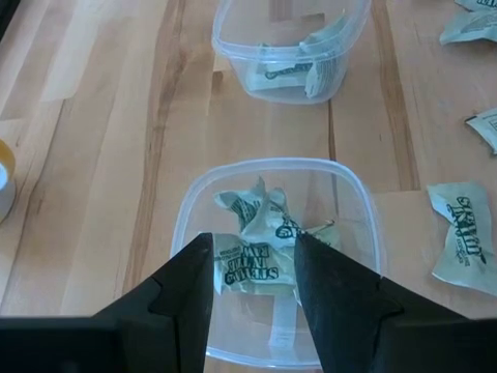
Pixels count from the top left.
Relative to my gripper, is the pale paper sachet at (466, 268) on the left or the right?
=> right
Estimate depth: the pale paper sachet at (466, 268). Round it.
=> about 15 cm
